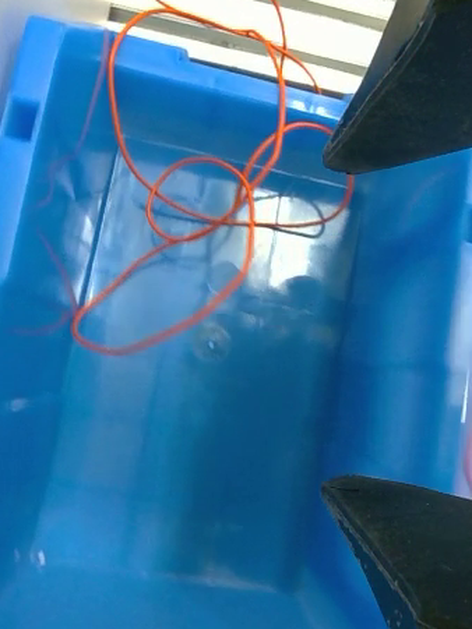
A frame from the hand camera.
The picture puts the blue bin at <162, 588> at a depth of 24.2 cm.
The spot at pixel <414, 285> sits 19.6 cm from the camera.
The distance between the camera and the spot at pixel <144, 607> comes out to 22.1 cm.
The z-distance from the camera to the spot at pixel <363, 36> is 29.2 cm.
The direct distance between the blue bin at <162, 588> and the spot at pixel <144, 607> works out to 2.1 cm.
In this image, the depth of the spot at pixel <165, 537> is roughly 25.5 cm.
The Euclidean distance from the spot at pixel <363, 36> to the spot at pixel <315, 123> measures 10.0 cm.
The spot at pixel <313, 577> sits 24.8 cm from the camera.
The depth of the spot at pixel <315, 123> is 23.0 cm.
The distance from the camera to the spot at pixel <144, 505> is 25.5 cm.
